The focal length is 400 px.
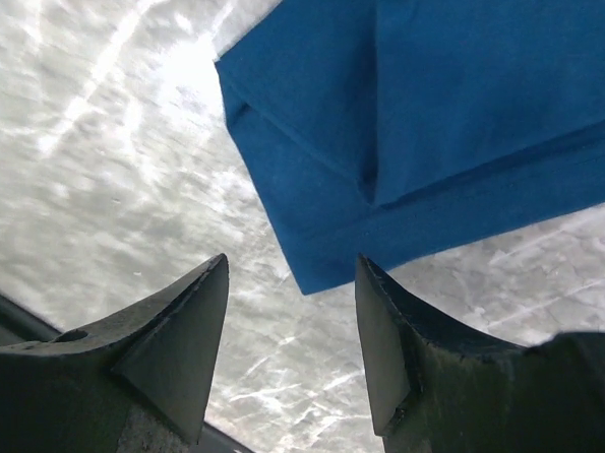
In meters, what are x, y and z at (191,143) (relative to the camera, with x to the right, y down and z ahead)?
(-0.052, -0.039, 0.187)

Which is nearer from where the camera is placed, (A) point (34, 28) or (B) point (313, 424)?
(A) point (34, 28)

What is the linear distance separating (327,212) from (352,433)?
14.2 centimetres

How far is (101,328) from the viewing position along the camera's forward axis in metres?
0.084

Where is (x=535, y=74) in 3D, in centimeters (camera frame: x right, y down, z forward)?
(7.9, -5.2, 13.3)

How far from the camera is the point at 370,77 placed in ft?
0.484

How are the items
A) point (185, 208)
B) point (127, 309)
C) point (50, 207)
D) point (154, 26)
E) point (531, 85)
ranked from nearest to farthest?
point (127, 309), point (531, 85), point (154, 26), point (185, 208), point (50, 207)

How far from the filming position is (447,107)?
5.58 inches

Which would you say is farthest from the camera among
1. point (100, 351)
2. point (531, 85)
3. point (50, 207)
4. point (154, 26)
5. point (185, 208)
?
point (50, 207)

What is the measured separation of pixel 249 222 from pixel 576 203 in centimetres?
13.9

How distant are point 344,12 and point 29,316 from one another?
0.904ft

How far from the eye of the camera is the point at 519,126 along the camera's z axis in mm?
140

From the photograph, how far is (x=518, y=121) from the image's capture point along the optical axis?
13.9 centimetres

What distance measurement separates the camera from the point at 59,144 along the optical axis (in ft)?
0.680

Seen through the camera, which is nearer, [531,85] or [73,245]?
[531,85]

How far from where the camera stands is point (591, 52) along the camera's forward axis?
12.9 centimetres

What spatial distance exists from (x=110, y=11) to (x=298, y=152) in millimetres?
104

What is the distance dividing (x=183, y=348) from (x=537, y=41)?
14.5 cm

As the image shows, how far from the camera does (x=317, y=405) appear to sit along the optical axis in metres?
0.234

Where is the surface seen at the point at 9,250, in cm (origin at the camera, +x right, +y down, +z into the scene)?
(-18.4, 1.5, 24.9)

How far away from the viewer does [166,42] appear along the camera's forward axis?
171 millimetres

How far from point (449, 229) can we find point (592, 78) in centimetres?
7.1
